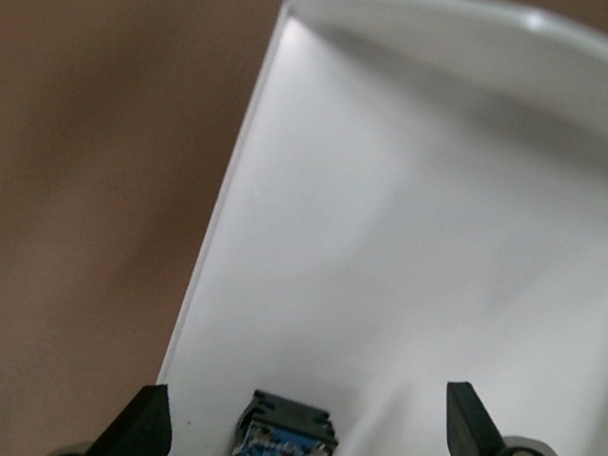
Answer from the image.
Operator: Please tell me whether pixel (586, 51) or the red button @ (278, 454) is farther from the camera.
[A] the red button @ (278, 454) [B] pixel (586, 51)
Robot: [A] the red button @ (278, 454)
